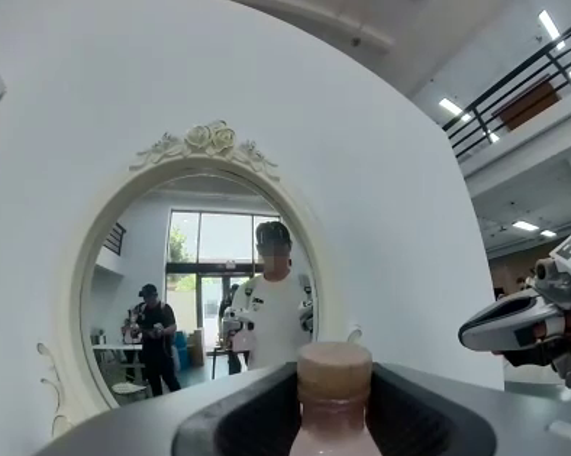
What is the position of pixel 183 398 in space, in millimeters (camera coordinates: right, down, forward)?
(-42, 62, 66)

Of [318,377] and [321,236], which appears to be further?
[321,236]

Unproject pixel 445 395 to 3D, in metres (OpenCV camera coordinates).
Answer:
(0.057, 0.060, 0.051)

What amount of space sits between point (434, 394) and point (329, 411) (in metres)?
0.050

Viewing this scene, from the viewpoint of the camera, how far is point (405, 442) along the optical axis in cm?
5.4

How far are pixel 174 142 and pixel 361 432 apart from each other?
411mm

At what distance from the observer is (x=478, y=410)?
1.53 inches

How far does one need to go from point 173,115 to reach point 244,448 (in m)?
0.440

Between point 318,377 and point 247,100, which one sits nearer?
point 318,377

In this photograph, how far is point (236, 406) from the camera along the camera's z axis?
0.206ft

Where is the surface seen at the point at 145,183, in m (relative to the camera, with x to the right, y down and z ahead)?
(-0.201, -0.068, 0.300)

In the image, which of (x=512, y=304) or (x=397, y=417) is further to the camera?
(x=512, y=304)

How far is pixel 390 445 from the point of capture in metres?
0.062

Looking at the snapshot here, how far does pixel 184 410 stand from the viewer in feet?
0.195

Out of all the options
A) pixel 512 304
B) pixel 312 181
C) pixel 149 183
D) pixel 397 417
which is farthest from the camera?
pixel 312 181

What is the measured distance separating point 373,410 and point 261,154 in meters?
0.378

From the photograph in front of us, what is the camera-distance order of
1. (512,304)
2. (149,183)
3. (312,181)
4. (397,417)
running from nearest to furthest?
(397,417) → (512,304) → (149,183) → (312,181)

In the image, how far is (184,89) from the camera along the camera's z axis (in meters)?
0.381

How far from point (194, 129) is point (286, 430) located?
40.9 cm

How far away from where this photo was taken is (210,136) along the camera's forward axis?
14.18 inches

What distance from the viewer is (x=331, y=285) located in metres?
0.334

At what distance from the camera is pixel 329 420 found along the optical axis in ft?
0.259

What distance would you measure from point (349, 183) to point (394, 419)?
1.346 ft
